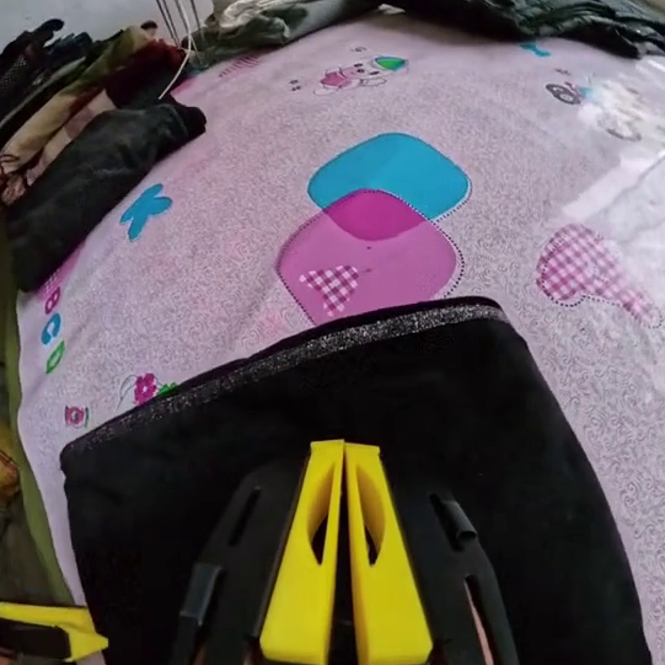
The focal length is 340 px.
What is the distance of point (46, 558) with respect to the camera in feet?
0.806

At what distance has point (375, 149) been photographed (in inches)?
13.25

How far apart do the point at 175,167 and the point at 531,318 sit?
1.538 feet

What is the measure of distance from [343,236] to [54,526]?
1.355 ft

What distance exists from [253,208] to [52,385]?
1.014 ft

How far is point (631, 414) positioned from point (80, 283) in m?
0.590

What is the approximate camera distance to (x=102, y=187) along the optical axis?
1.391ft

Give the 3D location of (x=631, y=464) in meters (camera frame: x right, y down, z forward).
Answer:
(0.191, 0.067, 0.157)

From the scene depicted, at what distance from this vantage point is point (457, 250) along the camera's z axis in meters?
0.258

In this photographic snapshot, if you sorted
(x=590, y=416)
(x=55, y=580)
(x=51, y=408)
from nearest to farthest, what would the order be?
1. (x=590, y=416)
2. (x=55, y=580)
3. (x=51, y=408)

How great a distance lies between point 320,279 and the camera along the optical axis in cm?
27.8

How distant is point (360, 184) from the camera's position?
31.6 cm

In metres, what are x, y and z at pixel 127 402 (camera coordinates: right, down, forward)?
(-0.194, 0.054, 0.288)

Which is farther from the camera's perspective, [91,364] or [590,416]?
[91,364]

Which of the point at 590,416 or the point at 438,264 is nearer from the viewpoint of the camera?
the point at 590,416

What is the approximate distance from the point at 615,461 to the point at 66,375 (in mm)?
519

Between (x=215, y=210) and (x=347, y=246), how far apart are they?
0.550ft

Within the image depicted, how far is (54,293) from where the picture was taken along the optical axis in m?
0.421

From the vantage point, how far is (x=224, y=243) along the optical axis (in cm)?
33.2

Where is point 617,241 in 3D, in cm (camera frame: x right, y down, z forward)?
(22.6, -9.3, 22.8)

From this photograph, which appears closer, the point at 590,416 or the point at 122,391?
the point at 590,416

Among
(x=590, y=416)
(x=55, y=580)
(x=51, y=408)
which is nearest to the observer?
(x=590, y=416)

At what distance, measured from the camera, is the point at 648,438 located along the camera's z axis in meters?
0.160
